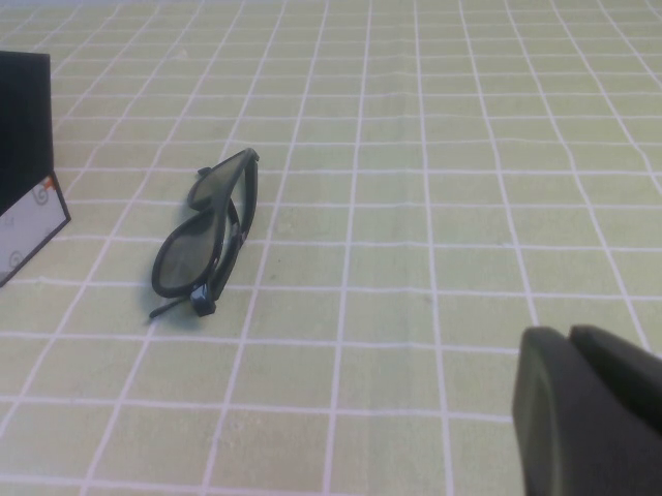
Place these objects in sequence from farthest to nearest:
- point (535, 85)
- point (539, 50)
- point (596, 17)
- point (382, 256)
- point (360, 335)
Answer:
point (596, 17), point (539, 50), point (535, 85), point (382, 256), point (360, 335)

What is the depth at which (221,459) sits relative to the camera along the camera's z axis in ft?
0.88

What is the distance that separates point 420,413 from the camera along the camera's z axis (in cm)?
27.9

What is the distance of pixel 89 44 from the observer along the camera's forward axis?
2.047ft

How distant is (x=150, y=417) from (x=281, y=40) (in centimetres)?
42.8

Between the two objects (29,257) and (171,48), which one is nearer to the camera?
(29,257)

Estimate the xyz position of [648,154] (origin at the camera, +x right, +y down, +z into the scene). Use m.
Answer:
(0.216, -0.072, 0.428)

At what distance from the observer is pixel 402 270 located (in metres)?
0.35

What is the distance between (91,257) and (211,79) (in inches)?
9.36

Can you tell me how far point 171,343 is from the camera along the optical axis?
318mm

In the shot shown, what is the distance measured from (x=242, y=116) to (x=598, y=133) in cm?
26.4

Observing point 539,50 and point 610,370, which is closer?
point 610,370

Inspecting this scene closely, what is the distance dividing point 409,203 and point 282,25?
327mm

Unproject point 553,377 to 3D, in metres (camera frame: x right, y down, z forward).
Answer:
(0.034, 0.018, 0.095)

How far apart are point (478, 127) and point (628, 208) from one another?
126 millimetres

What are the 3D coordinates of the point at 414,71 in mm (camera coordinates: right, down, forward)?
(73, -162, 538)

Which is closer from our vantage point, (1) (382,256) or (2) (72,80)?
(1) (382,256)

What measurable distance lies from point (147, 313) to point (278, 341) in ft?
0.25

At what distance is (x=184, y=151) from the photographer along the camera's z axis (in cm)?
45.8

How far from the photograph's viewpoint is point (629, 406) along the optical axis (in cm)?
8.7

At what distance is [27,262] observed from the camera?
373mm

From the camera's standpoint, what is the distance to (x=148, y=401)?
29.2 cm

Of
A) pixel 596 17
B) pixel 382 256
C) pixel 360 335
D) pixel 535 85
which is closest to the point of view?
pixel 360 335
